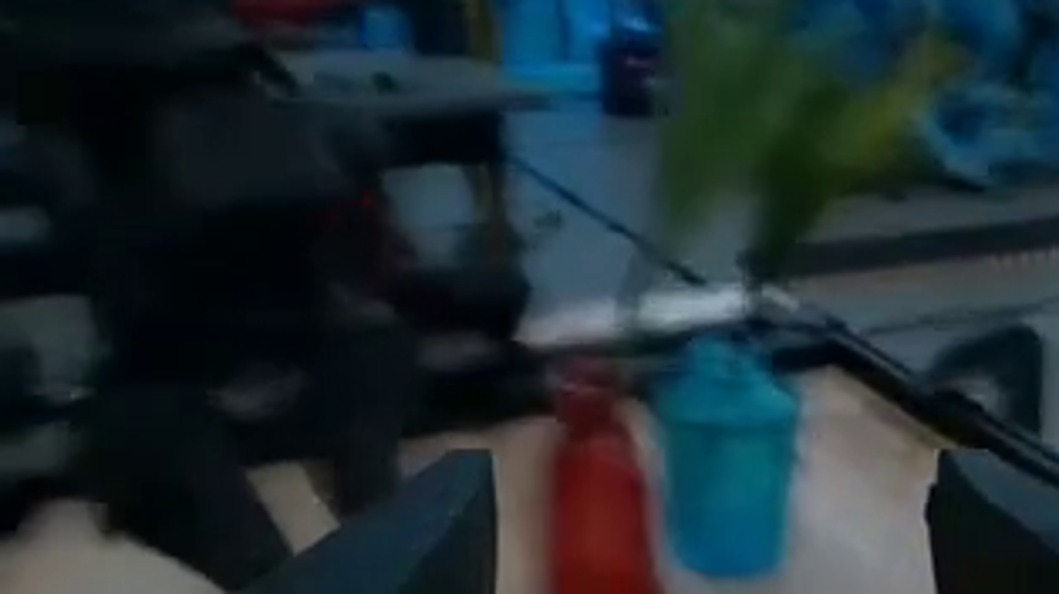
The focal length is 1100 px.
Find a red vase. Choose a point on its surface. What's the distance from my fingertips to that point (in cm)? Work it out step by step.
Where the fingertips would meet: pixel (727, 492), depth ~ 10.9 cm
Red vase: pixel (605, 592), depth ~ 44.0 cm
Forward = object depth - fingertip depth = 44.0 - 10.9 = 33.1 cm
Right of the fingertips ~ -1.7 cm
Down from the fingertips ~ 9.7 cm
Straight-line distance = sqrt(forward**2 + right**2 + down**2) = sqrt(33.1**2 + (-1.7)**2 + 9.7**2) = 34.5 cm
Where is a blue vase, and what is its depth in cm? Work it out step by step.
Pixel: (726, 406)
Opposite edges: (725, 342), (725, 575)
Size in the image = 575 - 342 = 233 px
Actual size ~ 10.3 cm
Distance from the camera = focal length * actual size / size in the image = 1100 * 10.3 / 233 = 48.6 cm
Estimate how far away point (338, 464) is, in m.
0.308
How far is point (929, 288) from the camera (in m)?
3.449
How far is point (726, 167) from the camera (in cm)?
37.0
